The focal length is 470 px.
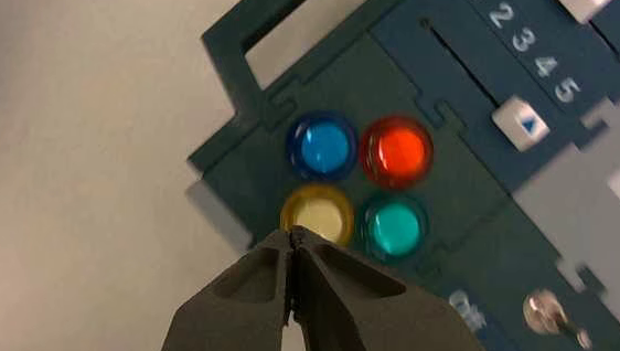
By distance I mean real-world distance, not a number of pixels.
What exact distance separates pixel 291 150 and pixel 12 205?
0.203 m

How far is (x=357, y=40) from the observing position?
21.0 cm

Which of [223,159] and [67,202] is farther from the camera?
[67,202]

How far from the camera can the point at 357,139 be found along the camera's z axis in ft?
0.697

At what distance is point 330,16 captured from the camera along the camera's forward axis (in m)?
0.295

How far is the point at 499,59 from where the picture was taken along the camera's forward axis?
21.7cm

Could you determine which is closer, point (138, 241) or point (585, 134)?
point (585, 134)

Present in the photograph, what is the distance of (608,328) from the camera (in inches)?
9.05

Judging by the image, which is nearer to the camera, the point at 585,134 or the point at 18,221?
the point at 585,134

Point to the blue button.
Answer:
(321,148)

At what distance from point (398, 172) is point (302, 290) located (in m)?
0.097

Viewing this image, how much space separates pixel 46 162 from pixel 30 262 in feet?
0.216

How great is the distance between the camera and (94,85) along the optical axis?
286 millimetres

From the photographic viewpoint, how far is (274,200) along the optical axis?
0.212 m

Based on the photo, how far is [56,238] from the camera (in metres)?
0.290

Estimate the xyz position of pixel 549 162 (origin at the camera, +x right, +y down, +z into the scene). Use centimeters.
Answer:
(10.7, -0.6, 22.2)

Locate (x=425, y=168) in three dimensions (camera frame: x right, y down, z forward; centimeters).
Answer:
(5.0, -0.3, 21.3)

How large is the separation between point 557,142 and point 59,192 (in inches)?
11.09
